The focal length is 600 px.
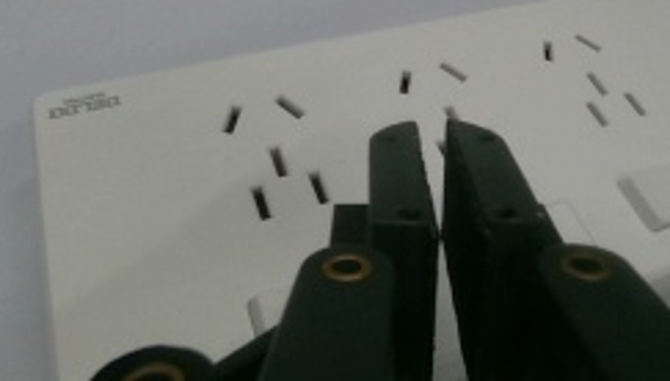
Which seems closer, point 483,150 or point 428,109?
point 483,150

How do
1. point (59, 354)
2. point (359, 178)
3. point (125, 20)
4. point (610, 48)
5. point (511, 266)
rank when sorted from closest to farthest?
1. point (511, 266)
2. point (59, 354)
3. point (359, 178)
4. point (610, 48)
5. point (125, 20)

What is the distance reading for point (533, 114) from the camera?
146 millimetres

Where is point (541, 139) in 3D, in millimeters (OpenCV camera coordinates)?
(50, -12, 142)

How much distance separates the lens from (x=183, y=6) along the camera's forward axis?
19.1cm

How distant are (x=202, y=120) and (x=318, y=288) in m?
0.078

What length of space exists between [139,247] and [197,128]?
1.19 inches

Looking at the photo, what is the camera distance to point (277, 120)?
0.454ft

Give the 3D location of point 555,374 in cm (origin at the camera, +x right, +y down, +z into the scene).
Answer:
(2.5, 2.1, 6.8)

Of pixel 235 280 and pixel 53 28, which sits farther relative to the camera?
pixel 53 28

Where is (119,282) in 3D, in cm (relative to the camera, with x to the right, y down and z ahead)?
(-4.0, 1.7, 11.6)

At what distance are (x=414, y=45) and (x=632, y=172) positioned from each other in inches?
2.46

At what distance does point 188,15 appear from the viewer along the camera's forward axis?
0.189m

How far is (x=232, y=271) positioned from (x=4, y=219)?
67mm

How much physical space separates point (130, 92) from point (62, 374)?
0.226 feet

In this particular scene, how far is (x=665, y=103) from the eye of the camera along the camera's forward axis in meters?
0.152

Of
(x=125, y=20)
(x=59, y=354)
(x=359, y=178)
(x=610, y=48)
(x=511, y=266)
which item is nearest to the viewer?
(x=511, y=266)

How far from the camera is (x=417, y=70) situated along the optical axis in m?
0.150

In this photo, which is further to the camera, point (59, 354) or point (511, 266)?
point (59, 354)

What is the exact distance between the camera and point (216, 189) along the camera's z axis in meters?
0.128

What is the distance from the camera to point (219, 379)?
64 millimetres

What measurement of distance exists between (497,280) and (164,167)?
7.9cm

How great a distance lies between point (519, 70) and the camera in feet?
0.504
